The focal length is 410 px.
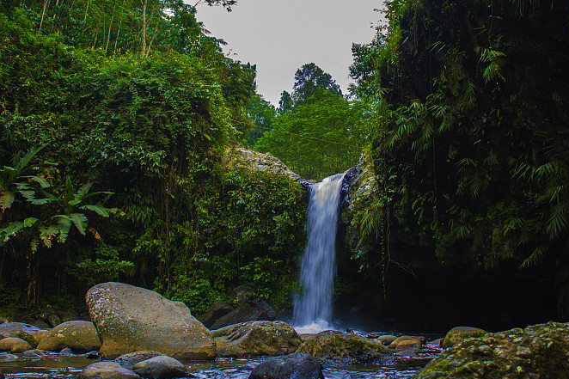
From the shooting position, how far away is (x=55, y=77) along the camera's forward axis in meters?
12.2

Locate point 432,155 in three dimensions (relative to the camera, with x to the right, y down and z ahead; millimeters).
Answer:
(3025, -697, 8542)

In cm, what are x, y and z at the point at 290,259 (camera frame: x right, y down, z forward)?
(19, 216, 1260)

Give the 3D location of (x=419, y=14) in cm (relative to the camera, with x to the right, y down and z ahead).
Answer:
(263, -342, 825)

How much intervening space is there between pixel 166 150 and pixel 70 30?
7099mm

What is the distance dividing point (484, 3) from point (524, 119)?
2.10 m

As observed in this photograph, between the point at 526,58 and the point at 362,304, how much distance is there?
302 inches

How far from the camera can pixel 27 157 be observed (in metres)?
10.3

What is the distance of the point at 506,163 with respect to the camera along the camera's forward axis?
754 centimetres

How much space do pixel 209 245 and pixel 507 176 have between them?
26.1 ft

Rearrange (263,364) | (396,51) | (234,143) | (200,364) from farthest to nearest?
(234,143), (396,51), (200,364), (263,364)

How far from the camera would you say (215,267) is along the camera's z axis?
1212 centimetres

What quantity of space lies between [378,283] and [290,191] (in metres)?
3.79

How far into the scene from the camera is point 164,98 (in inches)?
478

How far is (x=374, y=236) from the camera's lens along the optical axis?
10.00 m

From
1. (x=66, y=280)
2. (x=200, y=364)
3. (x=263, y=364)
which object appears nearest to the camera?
(x=263, y=364)

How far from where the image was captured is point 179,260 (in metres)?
12.0

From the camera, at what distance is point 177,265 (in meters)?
12.0

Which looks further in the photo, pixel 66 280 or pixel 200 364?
pixel 66 280

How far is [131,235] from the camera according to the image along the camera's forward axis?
11.7 metres

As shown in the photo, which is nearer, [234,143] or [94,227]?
[94,227]

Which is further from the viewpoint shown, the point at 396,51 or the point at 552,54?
the point at 396,51

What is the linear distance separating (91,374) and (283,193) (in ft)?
29.4
